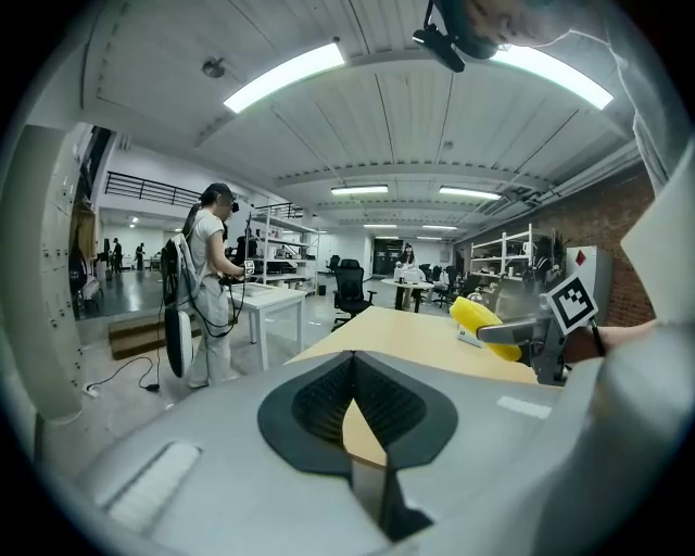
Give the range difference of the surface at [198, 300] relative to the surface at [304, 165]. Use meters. -1.99 m.
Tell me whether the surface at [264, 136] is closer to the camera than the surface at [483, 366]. Nope.
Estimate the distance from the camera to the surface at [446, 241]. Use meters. 5.17 m.
